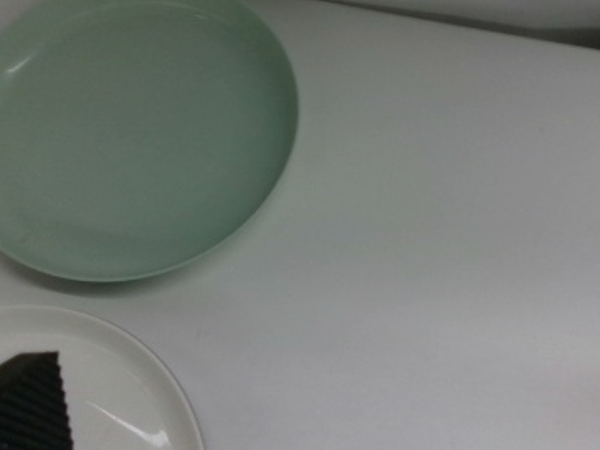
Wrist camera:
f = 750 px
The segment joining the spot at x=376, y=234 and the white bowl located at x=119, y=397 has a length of 155 millimeters.
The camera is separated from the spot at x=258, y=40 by 454 millimeters.
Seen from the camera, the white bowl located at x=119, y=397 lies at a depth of 379 millimeters.
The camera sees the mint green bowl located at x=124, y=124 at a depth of 444 millimeters.
